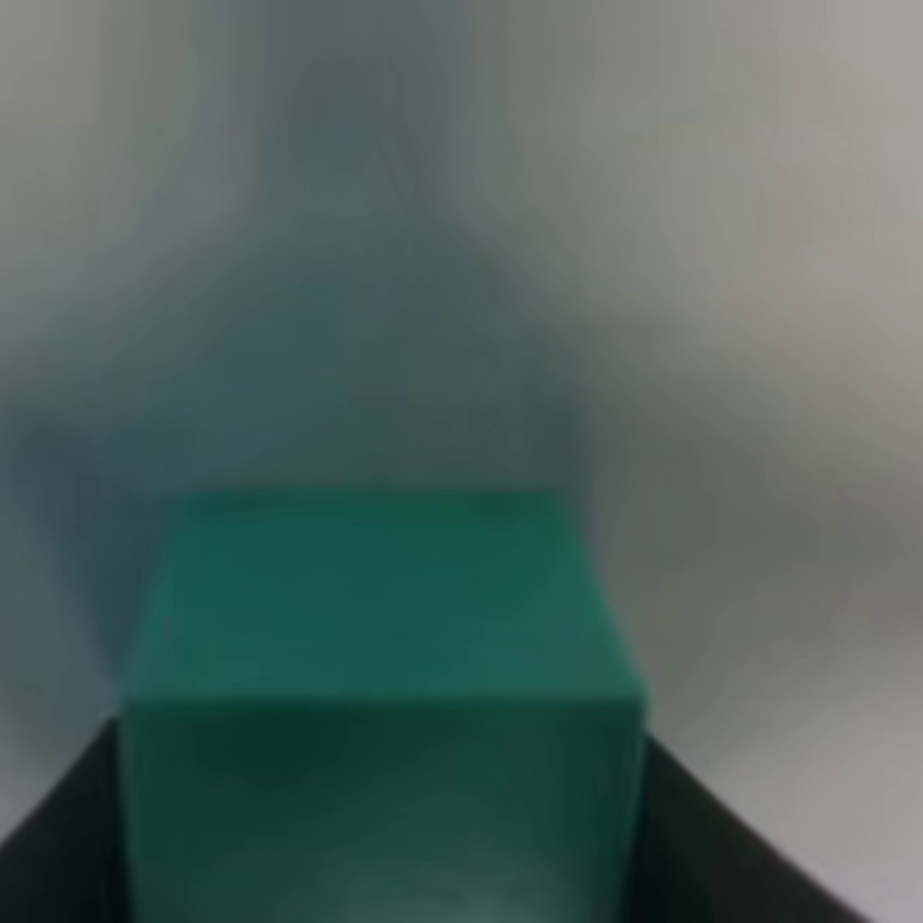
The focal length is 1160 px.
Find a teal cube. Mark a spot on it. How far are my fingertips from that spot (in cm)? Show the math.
Where the fingertips would meet: pixel (388, 753), depth ≈ 12.4 cm
Teal cube: pixel (377, 675), depth ≈ 9.2 cm
Forward = object depth - fingertip depth = 9.2 - 12.4 = -3.2 cm
Right of the fingertips ≈ -0.2 cm
Down from the fingertips ≈ -1.4 cm
Total distance = √(forward² + right² + down²) = √((-3.2)² + (-0.2)² + (-1.4)²) = 3.5 cm
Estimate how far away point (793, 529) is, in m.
0.129
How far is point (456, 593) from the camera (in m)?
0.105
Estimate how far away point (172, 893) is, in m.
0.094
